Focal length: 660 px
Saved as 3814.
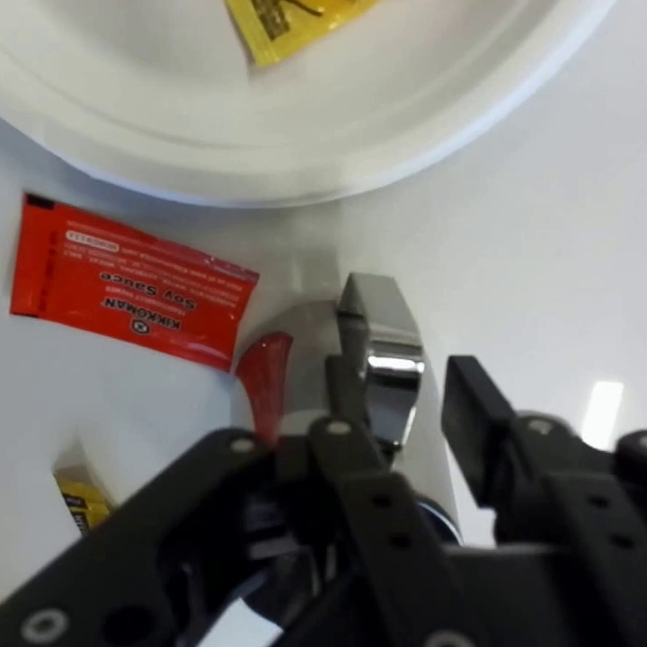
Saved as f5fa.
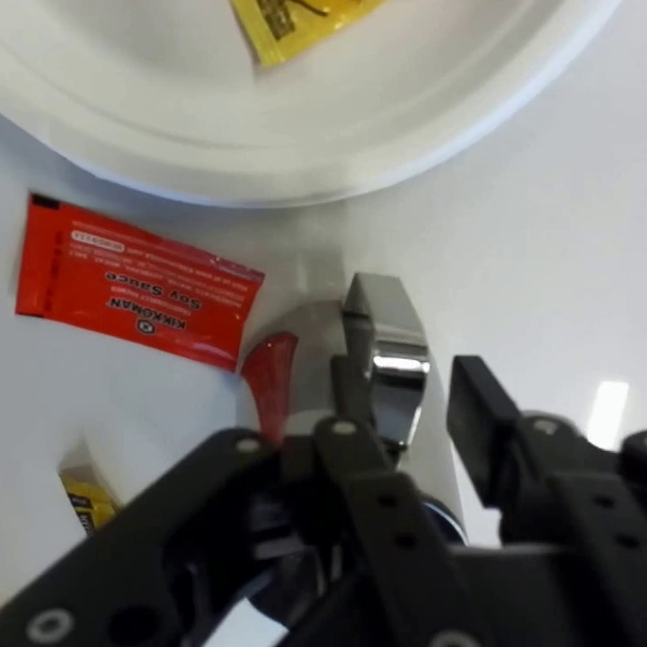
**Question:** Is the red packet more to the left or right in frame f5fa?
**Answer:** left

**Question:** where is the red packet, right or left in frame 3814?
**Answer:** left

